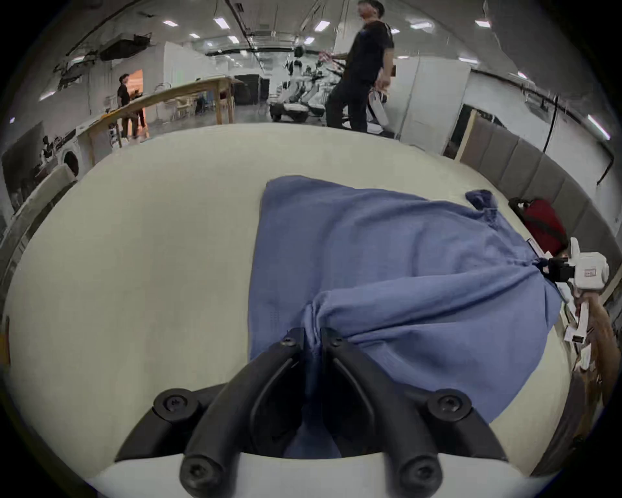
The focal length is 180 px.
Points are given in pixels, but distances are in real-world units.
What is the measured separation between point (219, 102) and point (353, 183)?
1.521 metres

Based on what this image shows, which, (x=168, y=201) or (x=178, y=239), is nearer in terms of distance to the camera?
(x=178, y=239)

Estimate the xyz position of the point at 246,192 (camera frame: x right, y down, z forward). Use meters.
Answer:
(-0.085, -0.075, 0.225)

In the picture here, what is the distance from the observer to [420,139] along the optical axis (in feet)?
7.125

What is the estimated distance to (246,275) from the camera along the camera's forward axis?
143 millimetres

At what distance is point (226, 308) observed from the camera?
4.79 inches

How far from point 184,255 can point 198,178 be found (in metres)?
0.172

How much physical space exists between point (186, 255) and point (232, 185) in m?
0.133

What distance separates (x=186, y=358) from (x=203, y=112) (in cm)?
708.9

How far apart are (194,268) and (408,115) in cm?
349.2

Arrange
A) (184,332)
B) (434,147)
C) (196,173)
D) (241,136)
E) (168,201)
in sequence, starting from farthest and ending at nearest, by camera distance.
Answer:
(434,147) → (241,136) → (196,173) → (168,201) → (184,332)

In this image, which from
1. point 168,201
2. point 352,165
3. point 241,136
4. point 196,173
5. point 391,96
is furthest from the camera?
point 391,96

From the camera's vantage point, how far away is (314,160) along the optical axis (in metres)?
0.336

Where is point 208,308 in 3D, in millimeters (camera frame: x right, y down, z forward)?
(-75, 44, 118)

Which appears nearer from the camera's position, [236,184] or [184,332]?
[184,332]

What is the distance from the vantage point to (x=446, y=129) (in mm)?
1679

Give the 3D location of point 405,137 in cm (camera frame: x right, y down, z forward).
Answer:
(158.2, -187.6, 245.4)

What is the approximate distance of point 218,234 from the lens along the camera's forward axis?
16.7cm

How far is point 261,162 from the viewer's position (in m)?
0.304

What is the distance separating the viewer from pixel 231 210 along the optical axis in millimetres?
196

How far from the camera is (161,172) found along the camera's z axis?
0.871 ft

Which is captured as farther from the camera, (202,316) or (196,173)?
(196,173)

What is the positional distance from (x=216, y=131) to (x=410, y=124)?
3076mm
